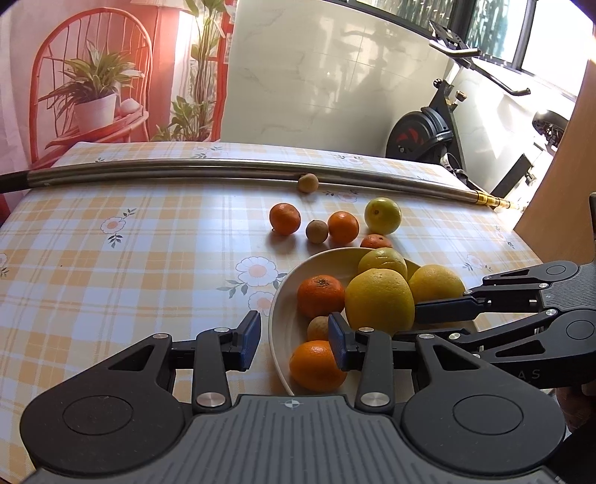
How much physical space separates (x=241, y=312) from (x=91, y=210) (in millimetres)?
237

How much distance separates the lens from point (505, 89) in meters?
0.831

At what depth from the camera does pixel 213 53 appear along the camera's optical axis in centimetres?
85.8

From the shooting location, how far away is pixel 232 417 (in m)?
0.052

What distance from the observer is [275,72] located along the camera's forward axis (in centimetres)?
117.6

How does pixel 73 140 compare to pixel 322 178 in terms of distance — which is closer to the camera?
pixel 322 178

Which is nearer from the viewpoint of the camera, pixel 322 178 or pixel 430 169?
pixel 322 178

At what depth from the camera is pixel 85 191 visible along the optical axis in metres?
0.304

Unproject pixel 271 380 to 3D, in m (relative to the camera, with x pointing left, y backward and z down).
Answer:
(0.015, -0.184, 0.092)

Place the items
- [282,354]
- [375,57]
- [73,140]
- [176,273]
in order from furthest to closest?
[375,57] → [73,140] → [176,273] → [282,354]

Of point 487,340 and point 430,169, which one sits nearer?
point 487,340

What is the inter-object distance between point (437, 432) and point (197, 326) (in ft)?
0.637

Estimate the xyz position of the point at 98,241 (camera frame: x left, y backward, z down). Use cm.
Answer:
(20.7, -24.6, -1.1)

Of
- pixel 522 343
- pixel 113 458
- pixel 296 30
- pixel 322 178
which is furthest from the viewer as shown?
pixel 296 30

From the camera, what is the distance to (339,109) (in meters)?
1.389

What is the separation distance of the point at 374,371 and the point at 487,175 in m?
1.449

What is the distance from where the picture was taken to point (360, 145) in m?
1.559

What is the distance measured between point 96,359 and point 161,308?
0.072m

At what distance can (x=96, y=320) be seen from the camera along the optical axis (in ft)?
0.601

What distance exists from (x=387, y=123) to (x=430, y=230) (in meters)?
1.382

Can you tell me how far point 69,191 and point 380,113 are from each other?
1.591 m

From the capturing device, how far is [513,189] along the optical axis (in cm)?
74.3

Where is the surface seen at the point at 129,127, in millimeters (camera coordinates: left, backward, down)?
(473, -648, -362)
